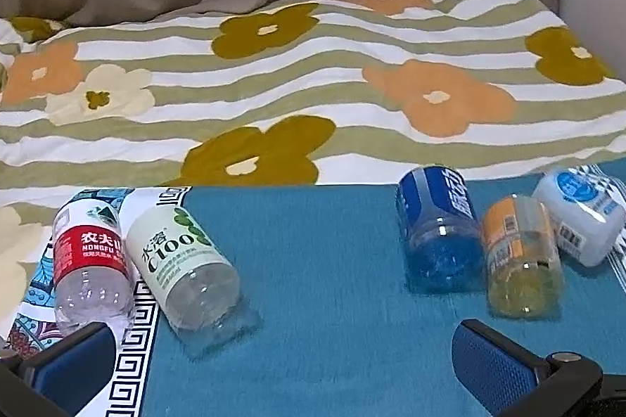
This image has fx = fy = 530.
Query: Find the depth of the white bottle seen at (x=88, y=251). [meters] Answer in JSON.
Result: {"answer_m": 0.379}
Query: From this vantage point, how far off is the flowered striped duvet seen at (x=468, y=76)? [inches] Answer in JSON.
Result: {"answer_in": 38.9}
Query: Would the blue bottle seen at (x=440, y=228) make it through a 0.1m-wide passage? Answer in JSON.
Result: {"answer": true}
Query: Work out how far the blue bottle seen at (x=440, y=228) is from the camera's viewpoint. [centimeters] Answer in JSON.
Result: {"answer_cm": 36.6}
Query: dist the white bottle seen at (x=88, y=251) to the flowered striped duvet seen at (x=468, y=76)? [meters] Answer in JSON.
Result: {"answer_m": 0.854}
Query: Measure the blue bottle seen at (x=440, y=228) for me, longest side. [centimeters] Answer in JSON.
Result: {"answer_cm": 10.0}
